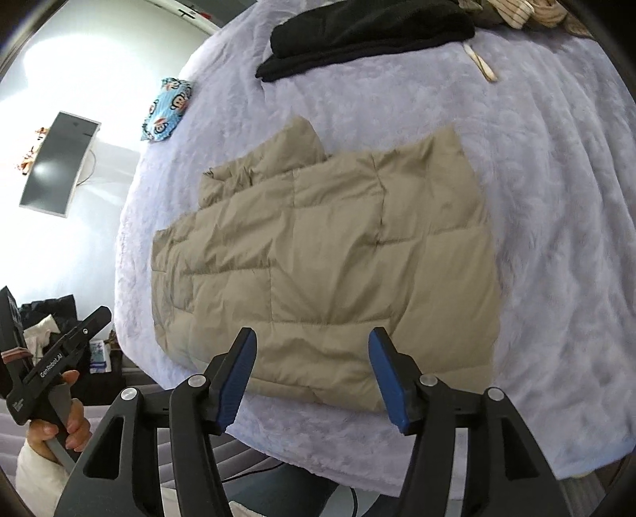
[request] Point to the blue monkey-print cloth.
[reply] x=166, y=109
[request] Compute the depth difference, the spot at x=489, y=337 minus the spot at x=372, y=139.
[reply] -108 millimetres
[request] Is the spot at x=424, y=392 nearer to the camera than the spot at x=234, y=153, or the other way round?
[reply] the spot at x=424, y=392
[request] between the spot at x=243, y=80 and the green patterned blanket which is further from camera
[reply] not in this picture
